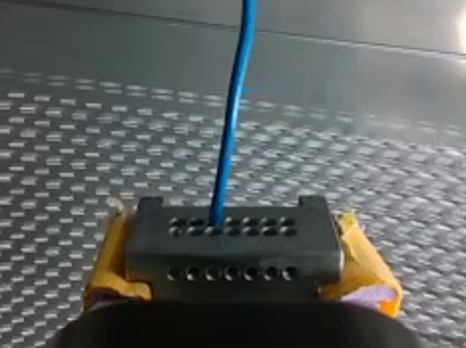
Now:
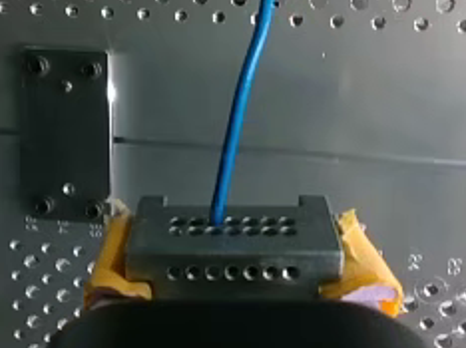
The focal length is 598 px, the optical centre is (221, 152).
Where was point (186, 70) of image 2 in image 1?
out of view
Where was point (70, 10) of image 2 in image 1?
out of view
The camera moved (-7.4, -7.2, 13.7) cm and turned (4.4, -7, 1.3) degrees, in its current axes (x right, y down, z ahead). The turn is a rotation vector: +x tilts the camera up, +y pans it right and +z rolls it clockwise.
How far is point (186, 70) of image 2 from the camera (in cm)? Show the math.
In image 1: out of view, so can't triangulate
Estimated depth: about 31.8 cm
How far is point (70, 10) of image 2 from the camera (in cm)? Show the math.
In image 1: out of view, so can't triangulate
Estimated depth: about 32.4 cm
